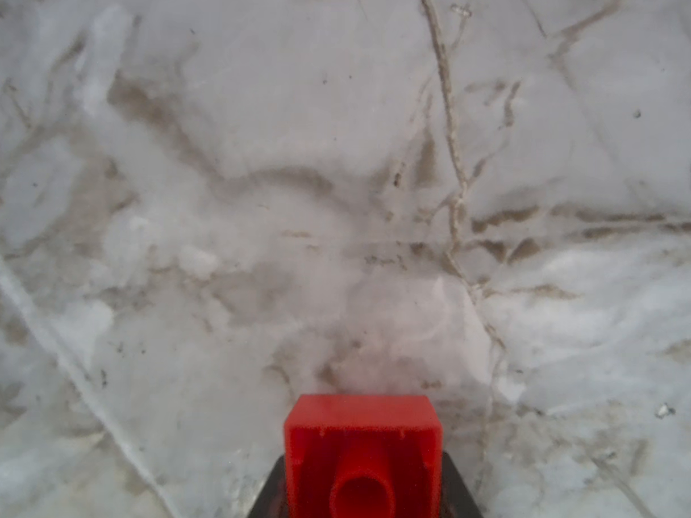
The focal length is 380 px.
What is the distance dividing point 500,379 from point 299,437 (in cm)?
5.2

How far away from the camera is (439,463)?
0.244 feet

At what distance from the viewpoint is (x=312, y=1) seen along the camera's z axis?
10.5 centimetres

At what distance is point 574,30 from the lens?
0.095m

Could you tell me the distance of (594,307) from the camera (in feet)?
0.303

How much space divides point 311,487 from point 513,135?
0.298 feet

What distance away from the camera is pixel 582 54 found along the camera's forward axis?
0.311ft

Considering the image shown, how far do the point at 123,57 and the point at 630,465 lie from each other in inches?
6.65

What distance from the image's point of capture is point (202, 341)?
0.106m

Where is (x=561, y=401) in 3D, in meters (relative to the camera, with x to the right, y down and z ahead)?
(0.054, 0.033, 0.093)

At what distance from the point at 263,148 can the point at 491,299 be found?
0.071 meters

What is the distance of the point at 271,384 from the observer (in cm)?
10.3

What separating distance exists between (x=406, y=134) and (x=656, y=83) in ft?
0.207

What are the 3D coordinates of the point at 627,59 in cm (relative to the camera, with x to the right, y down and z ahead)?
(7.1, -4.7, 9.3)

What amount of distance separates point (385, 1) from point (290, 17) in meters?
0.026

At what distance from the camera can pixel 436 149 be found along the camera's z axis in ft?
0.326

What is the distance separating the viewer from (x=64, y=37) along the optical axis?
0.377ft

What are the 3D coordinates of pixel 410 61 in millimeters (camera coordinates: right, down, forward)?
(17, -49, 101)
